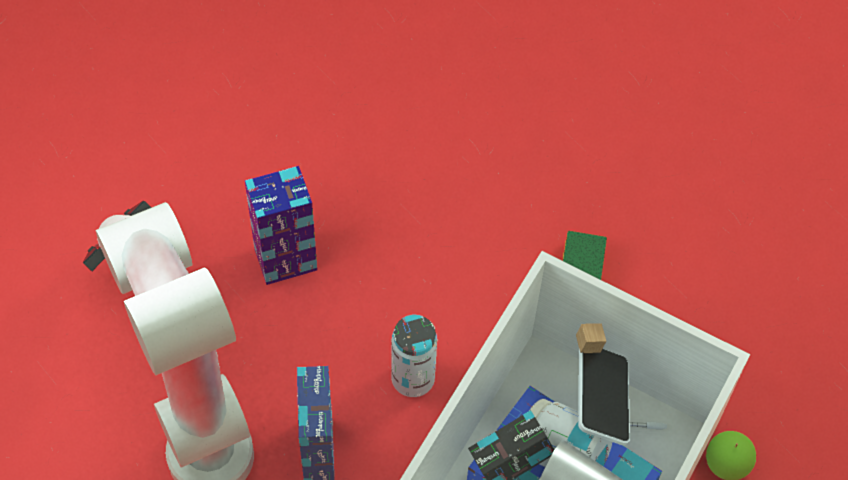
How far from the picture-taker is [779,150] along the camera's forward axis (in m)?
2.403

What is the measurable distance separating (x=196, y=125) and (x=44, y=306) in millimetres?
374

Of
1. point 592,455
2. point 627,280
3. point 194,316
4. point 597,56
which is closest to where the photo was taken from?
point 194,316

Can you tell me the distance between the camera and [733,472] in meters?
2.084

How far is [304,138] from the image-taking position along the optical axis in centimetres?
239.4

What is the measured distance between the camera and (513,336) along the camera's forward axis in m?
2.088

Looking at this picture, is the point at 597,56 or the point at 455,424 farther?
the point at 597,56

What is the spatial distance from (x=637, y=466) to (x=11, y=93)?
1.130 metres

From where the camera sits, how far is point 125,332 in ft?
7.281

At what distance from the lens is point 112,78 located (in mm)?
2443

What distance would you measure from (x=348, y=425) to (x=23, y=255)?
0.552 m

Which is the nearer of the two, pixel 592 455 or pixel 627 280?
pixel 592 455

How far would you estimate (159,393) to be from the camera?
217.2cm

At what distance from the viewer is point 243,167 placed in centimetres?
236.5

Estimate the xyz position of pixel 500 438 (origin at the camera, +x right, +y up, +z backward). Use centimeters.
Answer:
(9.6, -24.9, -194.3)

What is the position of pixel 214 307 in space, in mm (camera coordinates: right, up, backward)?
(-230, -74, -1702)

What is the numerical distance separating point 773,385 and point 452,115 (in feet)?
2.112
